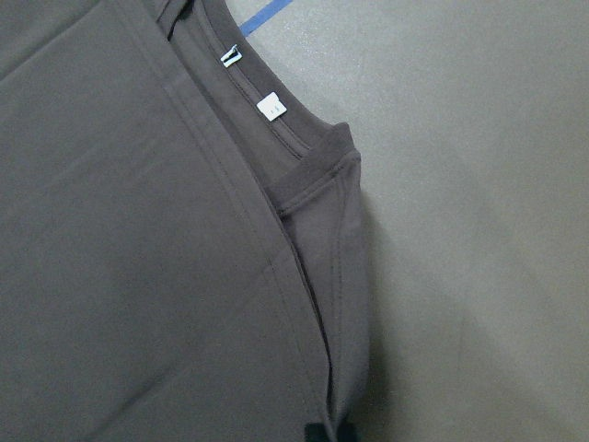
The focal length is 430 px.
The 3D distance between the surface at (238, 66) and the surface at (69, 320) comes to nineteen centimetres.
The 3D distance between the surface at (535, 306) and the surface at (510, 137) comes to nine centimetres.
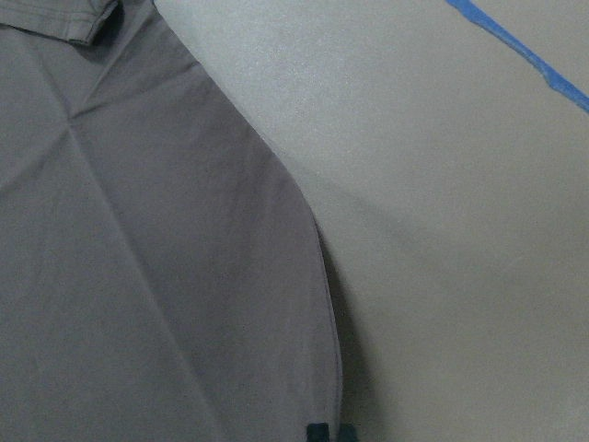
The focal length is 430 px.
The 3D distance between the surface at (464, 43) and the surface at (548, 254) comes to fourteen centimetres.
The 3D distance between the surface at (525, 244) and the surface at (350, 306) comes to ten centimetres.
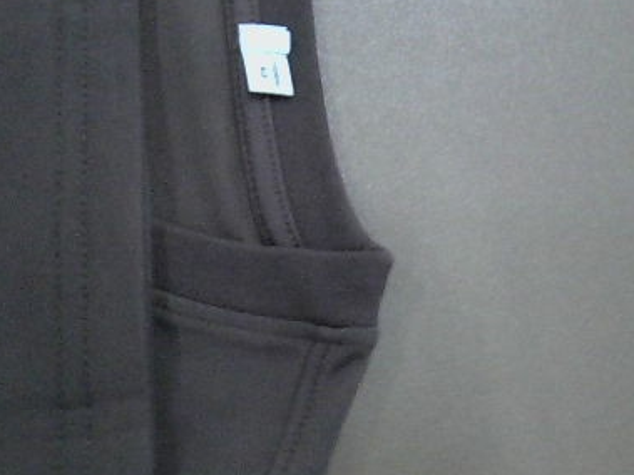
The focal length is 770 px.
The 3D distance between the surface at (206, 400) and the surface at (454, 181) comes to eight centimetres.
The 3D distance between the surface at (338, 449) and the surface at (499, 233) comes to seven centimetres.
